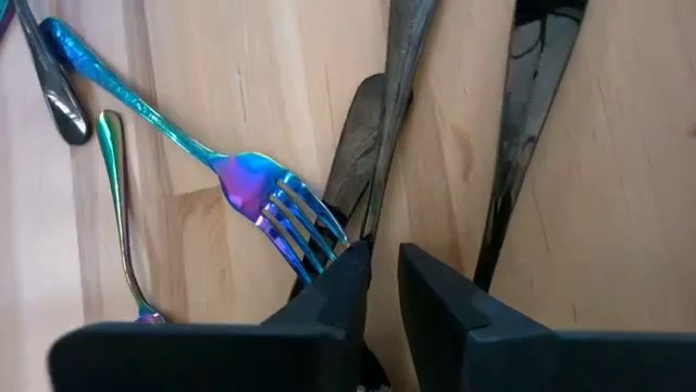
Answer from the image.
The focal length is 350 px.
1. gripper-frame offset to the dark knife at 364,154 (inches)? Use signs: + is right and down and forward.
[-0.2, -1.2, 0.4]
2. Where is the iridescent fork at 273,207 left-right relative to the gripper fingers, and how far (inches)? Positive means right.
-1.5
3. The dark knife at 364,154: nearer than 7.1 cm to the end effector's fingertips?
yes
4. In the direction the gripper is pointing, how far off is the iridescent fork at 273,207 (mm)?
17
